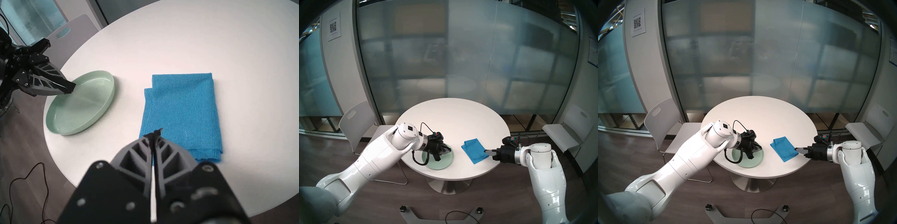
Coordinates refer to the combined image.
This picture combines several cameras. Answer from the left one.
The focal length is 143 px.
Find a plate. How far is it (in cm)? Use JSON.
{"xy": [86, 104], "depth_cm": 32.7}
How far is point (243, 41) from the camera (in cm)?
30.2
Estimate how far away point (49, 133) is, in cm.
30.5
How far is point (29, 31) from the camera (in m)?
2.482
